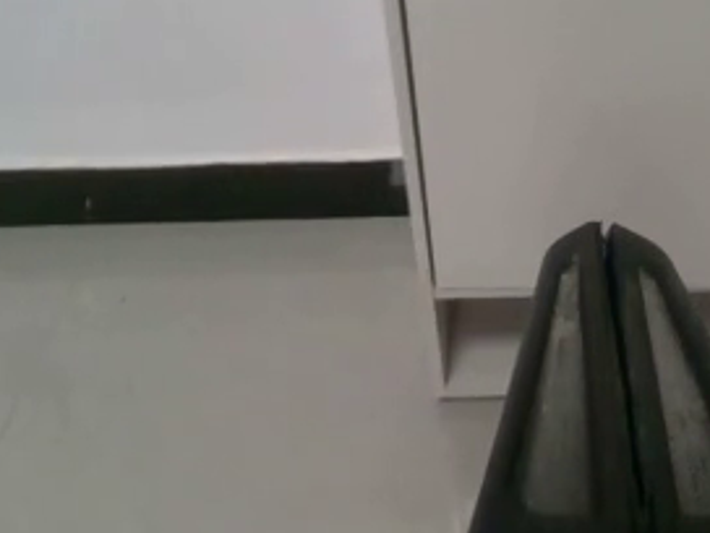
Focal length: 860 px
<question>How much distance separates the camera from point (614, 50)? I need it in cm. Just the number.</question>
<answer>57.0</answer>
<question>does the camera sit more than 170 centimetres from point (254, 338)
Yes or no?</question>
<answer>No.</answer>
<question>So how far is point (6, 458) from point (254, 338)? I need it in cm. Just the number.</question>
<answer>25.8</answer>
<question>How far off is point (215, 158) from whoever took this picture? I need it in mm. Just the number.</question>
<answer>1058</answer>
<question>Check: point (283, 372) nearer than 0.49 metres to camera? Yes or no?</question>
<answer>No.</answer>
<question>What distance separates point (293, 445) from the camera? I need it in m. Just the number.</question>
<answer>0.870</answer>
